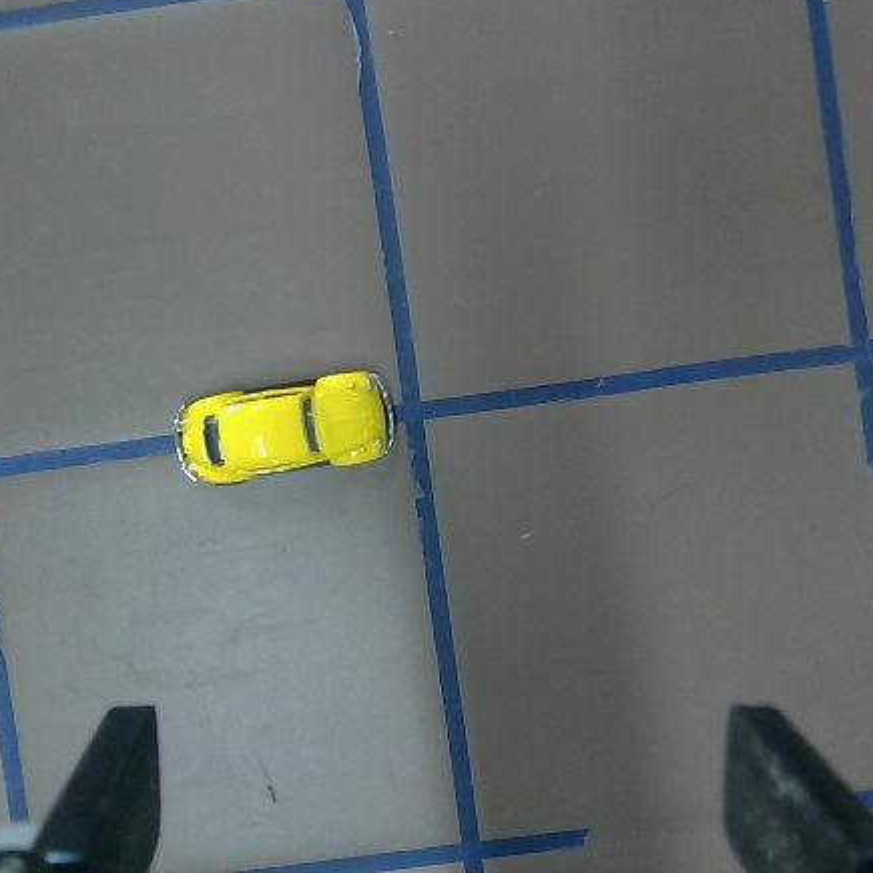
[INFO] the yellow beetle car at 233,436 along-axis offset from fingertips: 12 inches
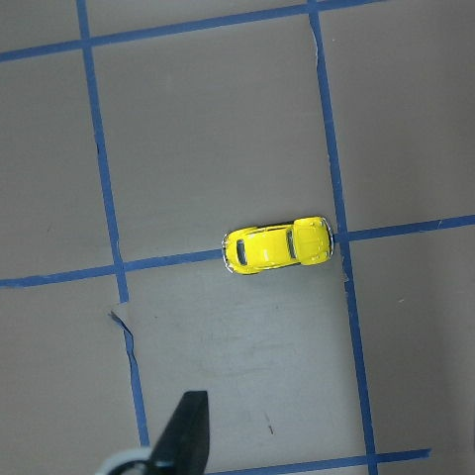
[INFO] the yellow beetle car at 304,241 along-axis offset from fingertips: 12 inches
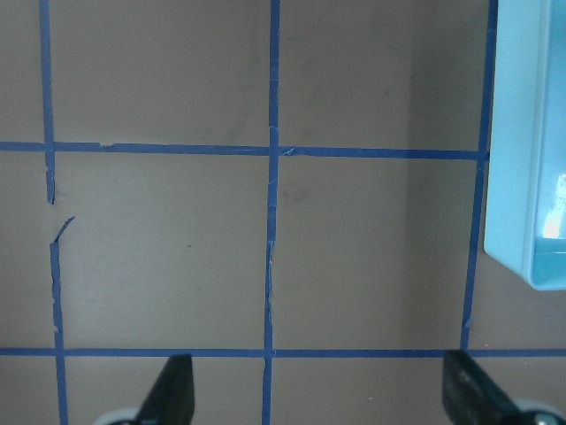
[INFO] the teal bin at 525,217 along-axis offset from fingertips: 10 inches
